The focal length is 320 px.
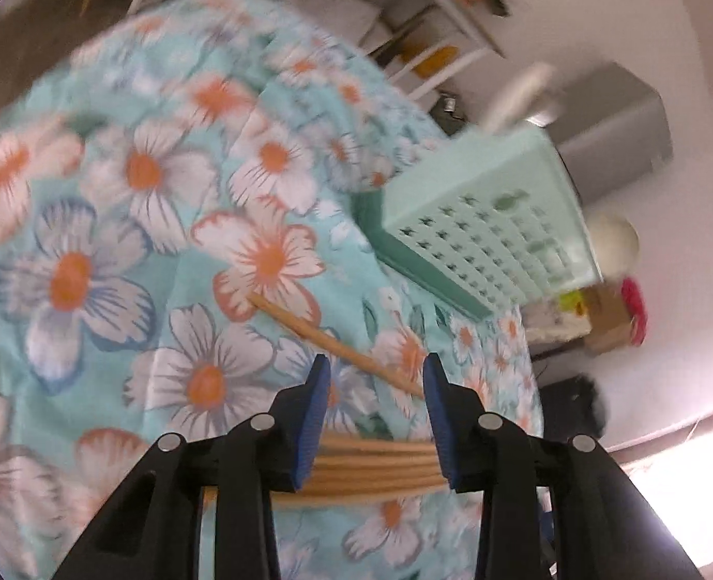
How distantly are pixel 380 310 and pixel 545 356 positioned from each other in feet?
6.25

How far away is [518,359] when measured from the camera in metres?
0.34

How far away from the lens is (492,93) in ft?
5.85

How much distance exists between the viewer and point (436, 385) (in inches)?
3.85

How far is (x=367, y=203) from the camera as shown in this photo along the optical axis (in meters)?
0.23

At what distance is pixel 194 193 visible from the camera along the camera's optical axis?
0.12 m

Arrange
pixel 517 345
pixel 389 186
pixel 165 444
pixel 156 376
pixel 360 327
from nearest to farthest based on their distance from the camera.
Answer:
pixel 165 444, pixel 156 376, pixel 360 327, pixel 389 186, pixel 517 345

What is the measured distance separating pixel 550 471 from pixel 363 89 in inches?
13.36

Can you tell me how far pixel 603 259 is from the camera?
0.729 feet

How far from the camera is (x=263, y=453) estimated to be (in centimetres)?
6.8

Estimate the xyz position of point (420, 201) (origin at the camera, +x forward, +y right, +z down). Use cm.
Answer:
(19.0, 3.9, -5.5)

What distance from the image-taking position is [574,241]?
19.4 centimetres

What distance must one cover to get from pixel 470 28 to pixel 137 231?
3.318ft

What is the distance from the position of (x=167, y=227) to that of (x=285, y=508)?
4.91 inches

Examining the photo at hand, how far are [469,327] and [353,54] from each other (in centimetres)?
32.6

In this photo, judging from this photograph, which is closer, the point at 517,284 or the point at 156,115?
the point at 156,115

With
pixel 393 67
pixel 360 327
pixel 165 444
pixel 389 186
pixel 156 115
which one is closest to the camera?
pixel 165 444

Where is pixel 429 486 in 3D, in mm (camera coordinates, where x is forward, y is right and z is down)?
(165, 43, 121)

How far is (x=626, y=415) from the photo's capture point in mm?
1179

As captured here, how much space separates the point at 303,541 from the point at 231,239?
0.452 feet

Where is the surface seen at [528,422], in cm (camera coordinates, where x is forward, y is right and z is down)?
(32.1, 20.5, 16.3)

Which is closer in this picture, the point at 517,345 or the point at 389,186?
the point at 389,186

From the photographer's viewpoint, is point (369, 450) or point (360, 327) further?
point (360, 327)
